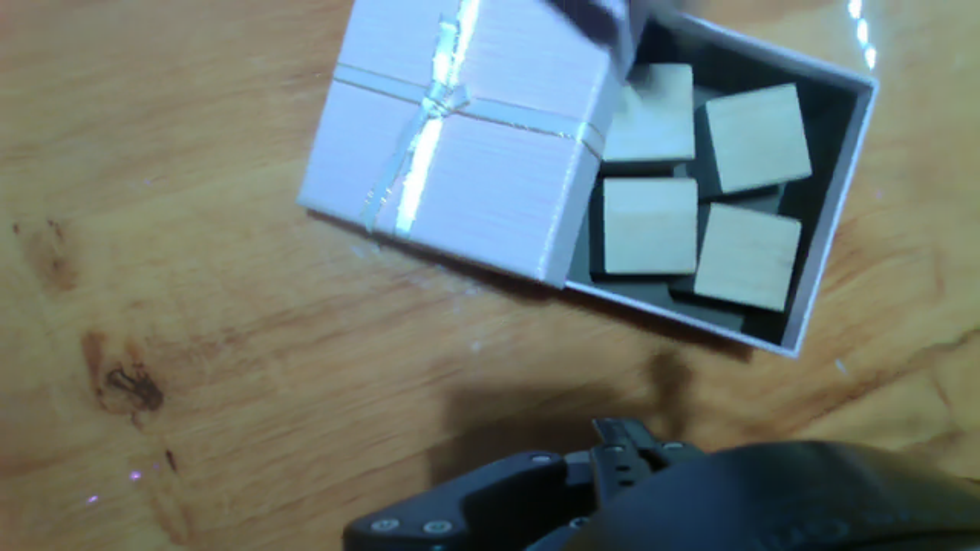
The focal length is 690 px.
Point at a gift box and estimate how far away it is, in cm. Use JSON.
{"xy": [457, 166], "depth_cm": 33.9}
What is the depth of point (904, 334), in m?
0.438
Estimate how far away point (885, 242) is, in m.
0.435
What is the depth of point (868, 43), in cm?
42.9
